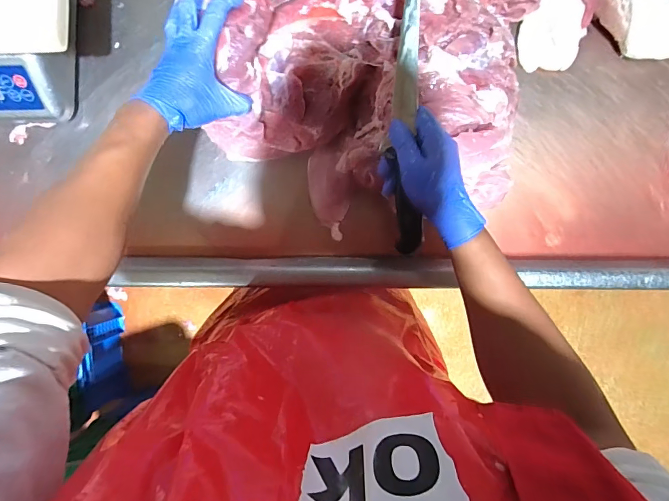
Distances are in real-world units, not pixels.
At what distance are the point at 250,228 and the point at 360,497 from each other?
433 mm

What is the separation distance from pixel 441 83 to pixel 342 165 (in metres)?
0.148

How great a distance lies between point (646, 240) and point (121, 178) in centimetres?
69.6

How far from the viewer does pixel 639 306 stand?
132.6cm

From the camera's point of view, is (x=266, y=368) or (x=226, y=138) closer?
(x=266, y=368)

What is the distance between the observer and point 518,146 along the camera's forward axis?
21.97 inches

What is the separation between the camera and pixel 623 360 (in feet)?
4.417

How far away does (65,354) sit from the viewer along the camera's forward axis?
267mm

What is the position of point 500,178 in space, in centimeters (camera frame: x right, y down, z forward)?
(20.8, -9.1, 48.8)

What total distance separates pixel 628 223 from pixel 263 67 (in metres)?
0.561

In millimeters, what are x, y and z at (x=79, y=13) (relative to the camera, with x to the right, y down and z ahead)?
(-389, -362, 557)

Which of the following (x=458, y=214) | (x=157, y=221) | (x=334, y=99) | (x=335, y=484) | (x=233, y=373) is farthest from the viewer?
(x=157, y=221)

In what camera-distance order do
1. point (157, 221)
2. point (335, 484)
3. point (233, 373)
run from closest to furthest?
point (335, 484) → point (233, 373) → point (157, 221)

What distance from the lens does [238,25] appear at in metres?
0.404

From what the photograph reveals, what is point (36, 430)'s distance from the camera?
22.9 centimetres

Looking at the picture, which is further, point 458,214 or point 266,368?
point 458,214

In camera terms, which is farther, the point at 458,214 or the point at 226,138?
the point at 226,138

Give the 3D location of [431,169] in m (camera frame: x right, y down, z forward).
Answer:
(0.101, -0.085, 0.402)

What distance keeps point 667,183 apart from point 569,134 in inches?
5.96

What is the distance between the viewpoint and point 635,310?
132.4cm

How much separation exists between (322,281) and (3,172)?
0.517 metres

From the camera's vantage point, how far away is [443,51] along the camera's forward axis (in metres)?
0.430

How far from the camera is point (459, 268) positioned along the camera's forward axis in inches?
16.05
